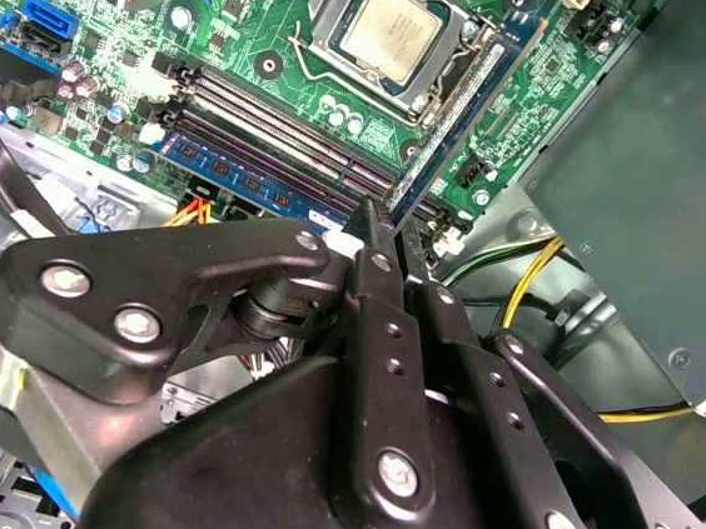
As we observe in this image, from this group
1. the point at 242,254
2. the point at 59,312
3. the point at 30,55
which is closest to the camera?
the point at 59,312

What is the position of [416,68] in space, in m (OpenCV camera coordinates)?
(0.027, -0.083, 0.211)

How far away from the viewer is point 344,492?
64mm

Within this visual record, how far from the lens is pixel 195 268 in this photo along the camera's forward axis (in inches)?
3.54

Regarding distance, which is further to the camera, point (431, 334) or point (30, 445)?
point (431, 334)

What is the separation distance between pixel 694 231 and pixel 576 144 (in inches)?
3.41

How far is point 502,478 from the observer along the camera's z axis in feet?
0.245

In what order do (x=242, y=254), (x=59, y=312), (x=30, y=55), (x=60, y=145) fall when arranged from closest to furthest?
(x=59, y=312) → (x=242, y=254) → (x=30, y=55) → (x=60, y=145)

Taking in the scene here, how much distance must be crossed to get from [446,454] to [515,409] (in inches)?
0.66

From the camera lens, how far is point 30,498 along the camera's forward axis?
24.1 cm

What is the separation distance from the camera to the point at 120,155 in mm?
231

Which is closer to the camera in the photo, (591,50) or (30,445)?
(30,445)

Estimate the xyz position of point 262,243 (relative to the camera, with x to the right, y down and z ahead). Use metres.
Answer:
(-0.020, -0.005, 0.108)

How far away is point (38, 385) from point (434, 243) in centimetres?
20.4

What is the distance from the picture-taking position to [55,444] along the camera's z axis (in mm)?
68

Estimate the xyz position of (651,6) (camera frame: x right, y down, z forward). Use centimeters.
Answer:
(12.4, -10.7, 20.7)

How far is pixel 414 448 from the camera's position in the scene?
0.071 m

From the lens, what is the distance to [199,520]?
0.183ft

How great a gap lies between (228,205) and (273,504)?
0.184 metres

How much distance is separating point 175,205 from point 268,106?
0.071 metres

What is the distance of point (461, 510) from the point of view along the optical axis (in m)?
0.073

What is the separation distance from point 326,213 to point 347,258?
10.9 centimetres

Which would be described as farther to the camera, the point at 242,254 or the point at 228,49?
the point at 228,49
